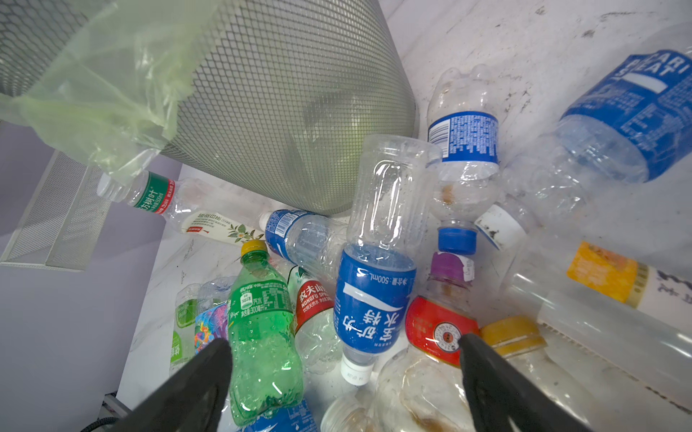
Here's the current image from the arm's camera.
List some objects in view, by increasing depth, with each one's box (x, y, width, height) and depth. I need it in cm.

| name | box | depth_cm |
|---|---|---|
| green plastic bag | [0, 0, 240, 184] | 10.5 |
| metal mesh trash bin | [0, 0, 416, 214] | 16.6 |
| clear blue-label plastic bottle | [334, 135, 108, 250] | 18.8 |
| green plastic bottle | [228, 240, 75, 186] | 20.7 |
| clear red-label plastic bottle | [373, 253, 106, 179] | 21.5 |

